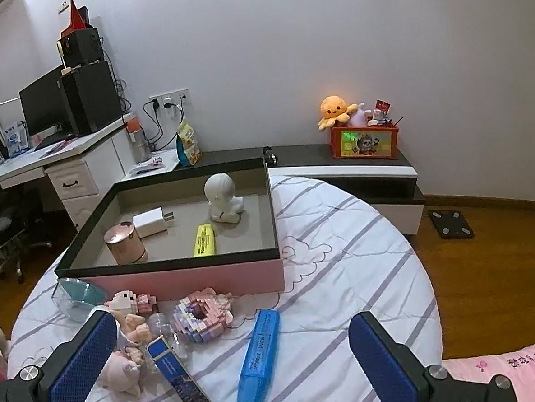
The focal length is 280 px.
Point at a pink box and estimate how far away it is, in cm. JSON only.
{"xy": [191, 278], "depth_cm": 28.8}
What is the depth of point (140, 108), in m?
1.458
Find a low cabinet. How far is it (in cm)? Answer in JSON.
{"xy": [349, 179], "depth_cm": 110.7}
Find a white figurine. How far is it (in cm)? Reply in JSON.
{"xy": [222, 199], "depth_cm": 37.9}
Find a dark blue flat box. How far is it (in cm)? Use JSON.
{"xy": [180, 380], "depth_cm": 20.6}
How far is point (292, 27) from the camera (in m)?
1.053
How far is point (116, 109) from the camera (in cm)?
137.3
